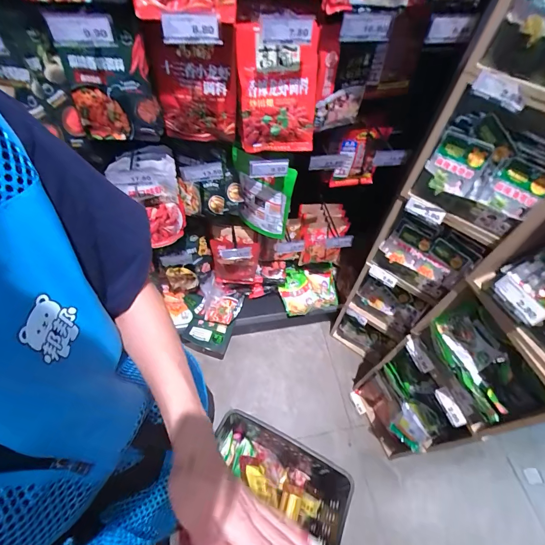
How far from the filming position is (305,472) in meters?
1.064

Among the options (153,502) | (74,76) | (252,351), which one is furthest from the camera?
(252,351)

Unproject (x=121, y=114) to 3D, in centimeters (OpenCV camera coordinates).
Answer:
(-35.5, -37.1, 77.2)

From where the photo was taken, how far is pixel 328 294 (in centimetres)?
154.0

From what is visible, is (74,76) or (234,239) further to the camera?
(234,239)

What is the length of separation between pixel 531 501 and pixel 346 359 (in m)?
0.882

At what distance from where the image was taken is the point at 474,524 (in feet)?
4.332

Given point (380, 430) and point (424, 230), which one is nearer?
point (424, 230)

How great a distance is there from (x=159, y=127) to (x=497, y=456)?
1794 millimetres

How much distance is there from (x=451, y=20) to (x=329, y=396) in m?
1.342

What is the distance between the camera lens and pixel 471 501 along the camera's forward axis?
1361 millimetres

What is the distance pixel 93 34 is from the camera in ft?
1.868

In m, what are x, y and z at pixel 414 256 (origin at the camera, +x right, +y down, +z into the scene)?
(0.446, -0.052, 1.032)

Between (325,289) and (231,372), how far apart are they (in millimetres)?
582

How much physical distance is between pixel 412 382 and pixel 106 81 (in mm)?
1194

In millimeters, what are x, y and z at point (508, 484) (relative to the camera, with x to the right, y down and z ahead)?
(977, 876, 1357)

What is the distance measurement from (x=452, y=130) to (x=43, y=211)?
865 mm

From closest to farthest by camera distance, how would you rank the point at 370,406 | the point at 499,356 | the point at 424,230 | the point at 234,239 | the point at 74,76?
the point at 74,76, the point at 499,356, the point at 424,230, the point at 234,239, the point at 370,406

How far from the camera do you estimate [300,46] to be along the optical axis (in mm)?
679

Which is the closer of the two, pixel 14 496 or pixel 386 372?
pixel 14 496

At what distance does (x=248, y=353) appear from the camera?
5.126 ft

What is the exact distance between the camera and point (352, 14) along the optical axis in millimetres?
646

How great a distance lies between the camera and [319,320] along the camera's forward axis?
160.3 cm
